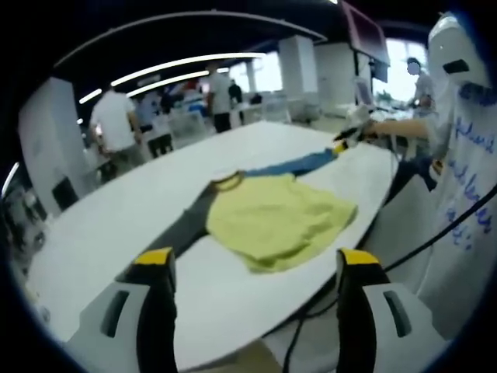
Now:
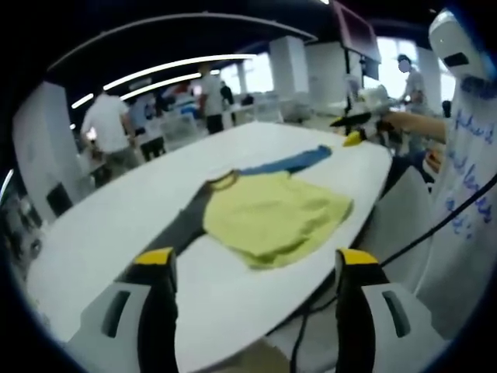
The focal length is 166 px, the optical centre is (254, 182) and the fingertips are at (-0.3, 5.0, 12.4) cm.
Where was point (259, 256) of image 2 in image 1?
[260, 259]
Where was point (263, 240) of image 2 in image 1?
[265, 244]
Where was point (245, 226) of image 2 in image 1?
[248, 229]
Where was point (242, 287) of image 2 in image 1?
[242, 289]
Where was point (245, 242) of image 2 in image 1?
[246, 245]
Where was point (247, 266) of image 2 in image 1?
[247, 268]
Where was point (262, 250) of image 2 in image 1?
[263, 254]
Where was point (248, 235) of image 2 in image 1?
[250, 237]
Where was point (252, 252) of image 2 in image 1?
[253, 255]
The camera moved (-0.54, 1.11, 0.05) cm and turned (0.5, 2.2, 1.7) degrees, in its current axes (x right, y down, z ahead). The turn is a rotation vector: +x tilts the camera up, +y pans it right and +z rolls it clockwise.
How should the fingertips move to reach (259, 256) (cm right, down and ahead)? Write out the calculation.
In image 1: (260, 259)
Lens distortion: small
Corrected for the turn = (260, 259) rotated by (-0.5, -2.2, -1.7) degrees = (256, 261)
Shift in y = 261 - 256 = 5 px, too small to triangulate
Depth by eye ≈ 29.7 cm
Right of the camera ≈ 0.9 cm
Down from the camera ≈ 14.1 cm
Offset = (right, down, depth) - fingertips = (0.9, 14.1, 29.7) - (-0.3, 5.0, 12.4) = (1.2, 9.1, 17.3) cm
If I closed now, would that point be between the fingertips? no
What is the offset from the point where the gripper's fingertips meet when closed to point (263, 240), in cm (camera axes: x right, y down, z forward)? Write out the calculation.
In image 1: (265, 244)
Lens distortion: small
Corrected for the turn = (265, 244) rotated by (-0.5, -2.2, -1.7) degrees = (260, 245)
Shift in y = 245 - 240 = 5 px, too small to triangulate
Depth by eye ≈ 33.6 cm
Right of the camera ≈ 1.9 cm
Down from the camera ≈ 12.2 cm
Offset = (right, down, depth) - fingertips = (1.9, 12.2, 33.6) - (-0.3, 5.0, 12.4) = (2.2, 7.2, 21.2) cm
If I closed now, would that point be between the fingertips? no
